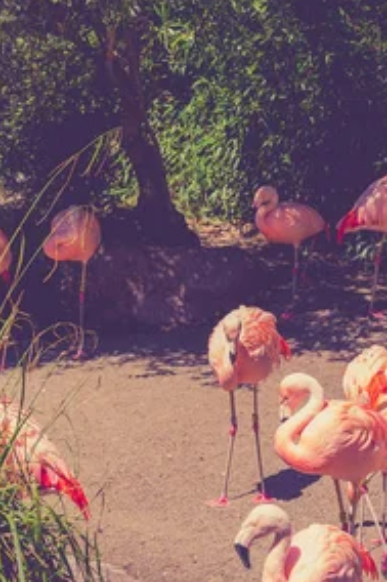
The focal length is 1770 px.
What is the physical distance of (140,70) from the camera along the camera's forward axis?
12.8 metres

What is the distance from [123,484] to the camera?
902 centimetres

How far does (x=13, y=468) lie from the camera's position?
702 cm

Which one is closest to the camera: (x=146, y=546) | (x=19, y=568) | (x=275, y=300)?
(x=19, y=568)

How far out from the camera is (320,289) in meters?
12.2

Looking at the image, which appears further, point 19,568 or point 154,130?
point 154,130

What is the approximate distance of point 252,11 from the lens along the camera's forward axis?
38.4 feet

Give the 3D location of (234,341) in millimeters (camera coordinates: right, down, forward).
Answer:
(202, 247, 8722)

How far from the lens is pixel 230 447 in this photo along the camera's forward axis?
910 centimetres

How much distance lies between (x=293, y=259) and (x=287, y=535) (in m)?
6.25

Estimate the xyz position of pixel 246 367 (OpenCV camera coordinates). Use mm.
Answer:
(265, 381, 8800)

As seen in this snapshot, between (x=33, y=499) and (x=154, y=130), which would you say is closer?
(x=33, y=499)

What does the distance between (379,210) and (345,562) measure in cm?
511

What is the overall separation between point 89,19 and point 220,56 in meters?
1.29

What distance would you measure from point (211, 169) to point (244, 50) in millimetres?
1280

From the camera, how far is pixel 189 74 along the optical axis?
13414 mm

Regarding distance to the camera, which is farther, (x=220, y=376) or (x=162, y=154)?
(x=162, y=154)

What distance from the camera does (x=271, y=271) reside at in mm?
12492

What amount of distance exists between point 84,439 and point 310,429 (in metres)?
2.71

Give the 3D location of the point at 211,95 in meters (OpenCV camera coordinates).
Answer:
(0.14, -1.42, 12.99)

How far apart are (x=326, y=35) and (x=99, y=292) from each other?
230 centimetres

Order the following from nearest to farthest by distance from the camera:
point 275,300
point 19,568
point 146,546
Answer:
1. point 19,568
2. point 146,546
3. point 275,300

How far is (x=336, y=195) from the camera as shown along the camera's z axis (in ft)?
41.3
